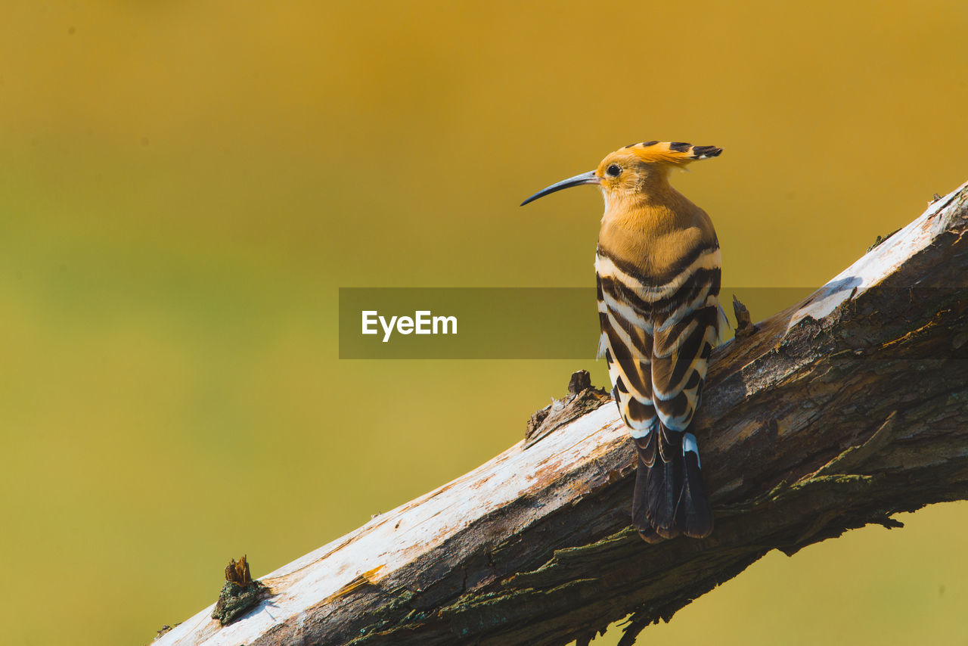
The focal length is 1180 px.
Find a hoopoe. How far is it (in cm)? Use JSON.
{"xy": [656, 324], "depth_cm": 68.2}
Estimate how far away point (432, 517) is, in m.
0.682
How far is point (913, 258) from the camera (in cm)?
62.0
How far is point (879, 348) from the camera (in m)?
0.630
